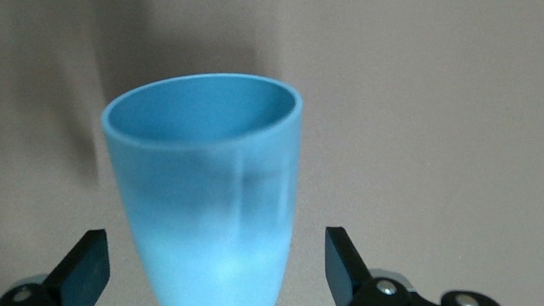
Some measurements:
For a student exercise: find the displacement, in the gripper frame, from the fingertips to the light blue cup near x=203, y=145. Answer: 0.002 metres left, 0.052 metres up and 0.045 metres back
